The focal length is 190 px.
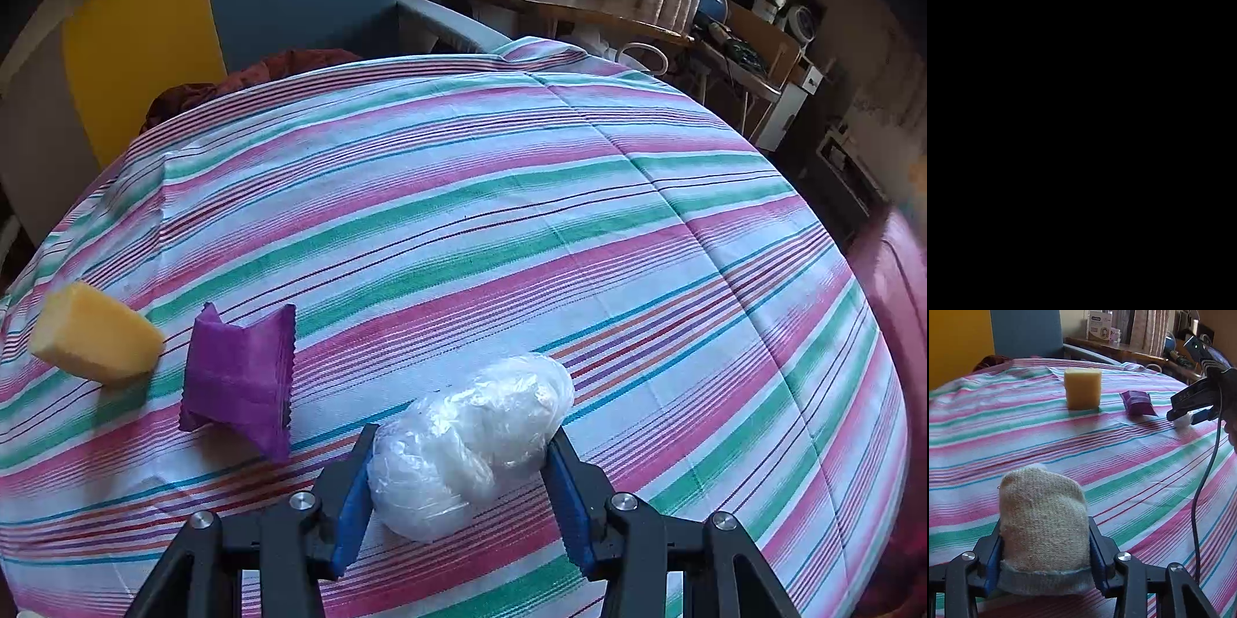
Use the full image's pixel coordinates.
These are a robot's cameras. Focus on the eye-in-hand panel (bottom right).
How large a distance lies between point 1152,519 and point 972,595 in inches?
5.67

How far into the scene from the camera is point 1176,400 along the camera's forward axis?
0.787 feet

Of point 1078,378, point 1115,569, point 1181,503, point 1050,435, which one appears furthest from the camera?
point 1078,378

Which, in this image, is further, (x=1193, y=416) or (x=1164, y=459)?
(x=1193, y=416)

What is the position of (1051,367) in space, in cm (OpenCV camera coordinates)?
(-6.7, -23.5, 40.3)

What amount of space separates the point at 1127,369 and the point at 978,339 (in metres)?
0.66

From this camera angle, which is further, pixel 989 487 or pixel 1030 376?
pixel 1030 376

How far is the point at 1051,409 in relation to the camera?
268 millimetres

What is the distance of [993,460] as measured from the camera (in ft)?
0.56

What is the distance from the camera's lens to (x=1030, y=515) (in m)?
0.09

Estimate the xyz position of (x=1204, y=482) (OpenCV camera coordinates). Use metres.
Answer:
(0.153, 0.019, 0.193)

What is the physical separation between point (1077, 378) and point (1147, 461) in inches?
5.67

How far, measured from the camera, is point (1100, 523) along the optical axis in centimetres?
14.0

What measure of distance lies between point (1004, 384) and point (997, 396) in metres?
0.06

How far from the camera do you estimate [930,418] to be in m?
0.20

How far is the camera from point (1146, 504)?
6.36 inches

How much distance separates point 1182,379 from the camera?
1.49m
